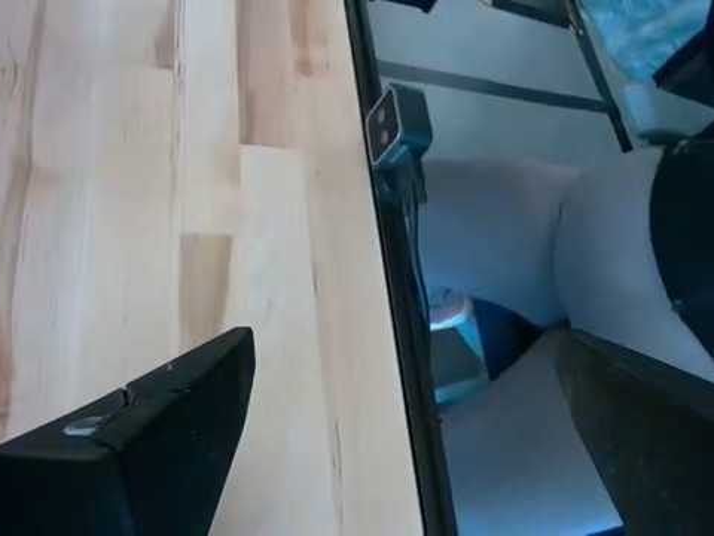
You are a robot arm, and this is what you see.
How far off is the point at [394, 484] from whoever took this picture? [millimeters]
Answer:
286
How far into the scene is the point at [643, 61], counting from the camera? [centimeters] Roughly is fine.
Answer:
194
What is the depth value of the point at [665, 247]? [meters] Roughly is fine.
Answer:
0.52
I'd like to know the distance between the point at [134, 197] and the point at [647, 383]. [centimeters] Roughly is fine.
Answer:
30
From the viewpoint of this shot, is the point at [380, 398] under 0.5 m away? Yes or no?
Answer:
yes
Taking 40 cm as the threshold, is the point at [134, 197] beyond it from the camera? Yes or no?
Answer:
no
